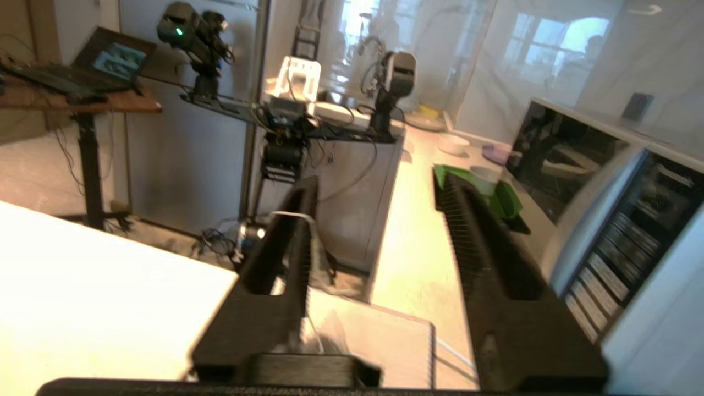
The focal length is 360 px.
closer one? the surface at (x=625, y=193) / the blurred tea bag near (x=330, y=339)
blurred tea bag near (x=330, y=339)
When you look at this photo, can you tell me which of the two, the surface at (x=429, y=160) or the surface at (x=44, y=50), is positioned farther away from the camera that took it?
surface at (x=44, y=50)
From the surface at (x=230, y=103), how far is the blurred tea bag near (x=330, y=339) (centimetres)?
119.1
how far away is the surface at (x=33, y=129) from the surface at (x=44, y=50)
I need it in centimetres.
53.3
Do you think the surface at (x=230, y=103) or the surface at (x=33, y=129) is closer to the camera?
surface at (x=230, y=103)
